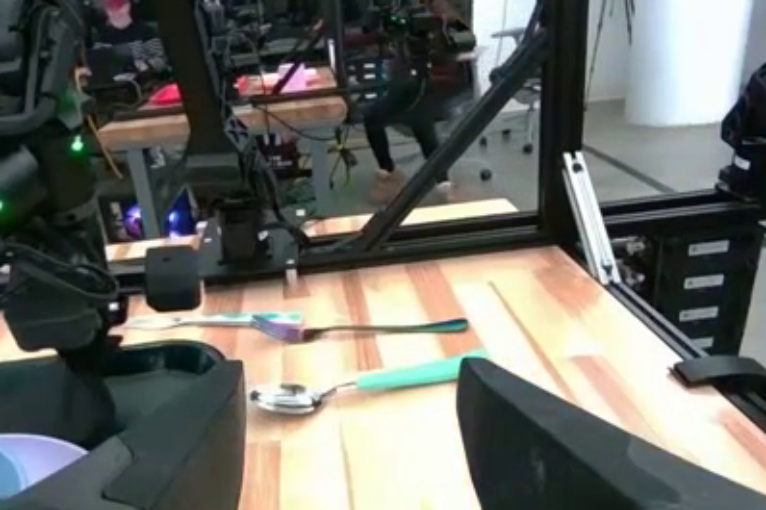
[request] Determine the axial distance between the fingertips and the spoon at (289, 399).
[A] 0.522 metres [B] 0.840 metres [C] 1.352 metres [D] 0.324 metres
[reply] [D]
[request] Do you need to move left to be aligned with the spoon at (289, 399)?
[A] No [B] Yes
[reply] [B]
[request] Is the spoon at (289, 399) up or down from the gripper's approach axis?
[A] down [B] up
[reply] [A]
